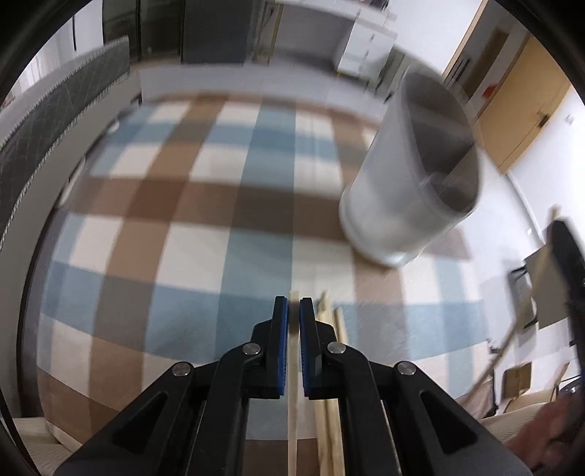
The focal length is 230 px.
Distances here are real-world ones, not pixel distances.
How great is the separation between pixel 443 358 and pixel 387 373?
0.271 metres

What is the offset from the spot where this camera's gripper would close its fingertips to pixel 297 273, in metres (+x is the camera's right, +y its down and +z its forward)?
(0.007, -0.008, 0.122)

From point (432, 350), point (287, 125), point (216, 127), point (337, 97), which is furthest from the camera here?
point (337, 97)

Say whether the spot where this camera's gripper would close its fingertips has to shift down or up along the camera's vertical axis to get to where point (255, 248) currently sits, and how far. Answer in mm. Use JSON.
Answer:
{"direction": "up", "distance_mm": 37}

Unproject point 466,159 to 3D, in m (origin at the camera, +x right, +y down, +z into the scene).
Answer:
(0.206, -0.107, 0.190)

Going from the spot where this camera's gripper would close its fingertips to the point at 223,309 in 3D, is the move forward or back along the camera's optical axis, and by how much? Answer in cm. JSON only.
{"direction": "forward", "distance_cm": 8.8}

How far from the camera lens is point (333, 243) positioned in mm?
280

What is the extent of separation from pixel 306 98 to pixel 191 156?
3.828 feet

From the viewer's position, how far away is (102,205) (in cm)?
23.2

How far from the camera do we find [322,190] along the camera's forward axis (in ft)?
1.036

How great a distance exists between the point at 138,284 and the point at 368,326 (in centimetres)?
26.5

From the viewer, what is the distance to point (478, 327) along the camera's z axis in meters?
0.271

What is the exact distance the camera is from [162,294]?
0.208 meters

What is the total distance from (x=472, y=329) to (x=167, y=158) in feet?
1.844

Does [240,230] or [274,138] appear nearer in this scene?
[240,230]

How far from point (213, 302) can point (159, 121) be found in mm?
364

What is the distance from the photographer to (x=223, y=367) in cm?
6.5

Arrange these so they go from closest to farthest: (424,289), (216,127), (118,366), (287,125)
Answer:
(118,366)
(424,289)
(216,127)
(287,125)

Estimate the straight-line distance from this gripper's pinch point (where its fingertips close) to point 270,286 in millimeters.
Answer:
111

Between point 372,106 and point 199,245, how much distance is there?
1.632 metres

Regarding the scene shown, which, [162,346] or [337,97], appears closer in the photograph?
[162,346]

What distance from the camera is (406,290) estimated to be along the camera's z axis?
272 mm

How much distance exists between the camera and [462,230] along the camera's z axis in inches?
14.28

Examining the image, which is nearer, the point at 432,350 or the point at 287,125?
the point at 432,350

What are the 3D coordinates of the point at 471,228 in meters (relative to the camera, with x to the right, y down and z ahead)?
(0.395, -0.048, 0.378)

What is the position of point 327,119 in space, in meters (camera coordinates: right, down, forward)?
(0.077, -0.276, 0.417)

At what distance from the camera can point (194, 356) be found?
19.0cm
